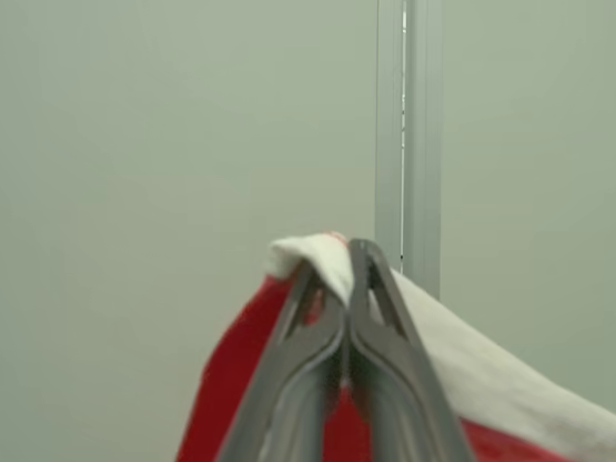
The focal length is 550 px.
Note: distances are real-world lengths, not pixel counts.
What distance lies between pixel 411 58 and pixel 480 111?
0.10 metres

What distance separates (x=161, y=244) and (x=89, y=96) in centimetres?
13.4

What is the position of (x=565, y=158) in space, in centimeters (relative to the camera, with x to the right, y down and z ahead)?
(29.0, -8.2, 59.7)

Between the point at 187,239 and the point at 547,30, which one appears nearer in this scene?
the point at 187,239

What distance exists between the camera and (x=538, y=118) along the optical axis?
588 mm

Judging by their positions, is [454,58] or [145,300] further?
[454,58]

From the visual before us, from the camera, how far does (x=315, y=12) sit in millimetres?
505

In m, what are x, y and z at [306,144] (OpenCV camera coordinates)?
(0.000, -0.080, 0.497)

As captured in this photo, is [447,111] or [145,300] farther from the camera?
[447,111]

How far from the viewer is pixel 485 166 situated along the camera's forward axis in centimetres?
56.5

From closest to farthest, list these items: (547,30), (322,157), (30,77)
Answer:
(30,77) → (322,157) → (547,30)

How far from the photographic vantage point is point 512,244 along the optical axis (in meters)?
0.57

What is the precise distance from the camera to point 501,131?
57.2 centimetres

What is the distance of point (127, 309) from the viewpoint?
17.72 inches

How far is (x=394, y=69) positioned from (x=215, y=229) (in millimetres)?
234

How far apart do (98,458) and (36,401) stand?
0.07m

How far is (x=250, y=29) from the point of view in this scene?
483 millimetres

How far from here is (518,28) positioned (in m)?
0.59

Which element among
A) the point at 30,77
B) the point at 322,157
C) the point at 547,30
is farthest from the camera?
the point at 547,30

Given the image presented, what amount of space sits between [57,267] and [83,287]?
0.085 feet

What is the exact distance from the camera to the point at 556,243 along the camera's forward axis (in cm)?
58.9

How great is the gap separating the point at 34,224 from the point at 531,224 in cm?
48.2

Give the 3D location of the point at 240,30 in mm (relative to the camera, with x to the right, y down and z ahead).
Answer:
(-59, -179, 481)
